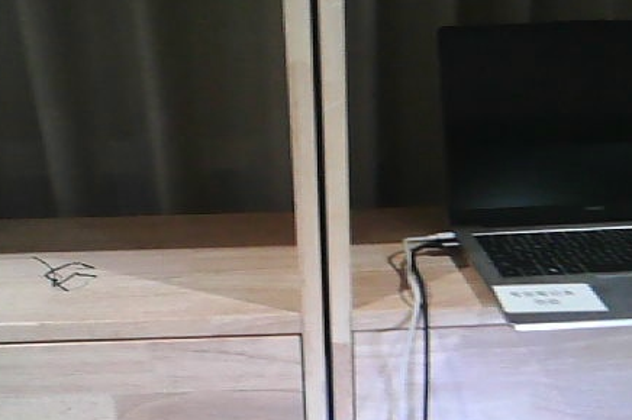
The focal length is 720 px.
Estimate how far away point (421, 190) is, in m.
0.932
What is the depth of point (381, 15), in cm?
85.4
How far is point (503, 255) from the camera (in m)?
0.678
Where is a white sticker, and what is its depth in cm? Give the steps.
Location: (518, 297)
Endpoints: (499, 299), (599, 297)
Apparent size = sqrt((599 - 499)^2 + (299 - 297)^2) = 100 px
Actual size ≈ 8.2 cm
Distance from the camera = focal length * actual size / apparent size = 720 * 8.2 / 100 = 59.0 cm
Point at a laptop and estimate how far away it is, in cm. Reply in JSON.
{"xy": [592, 187], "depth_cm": 76.1}
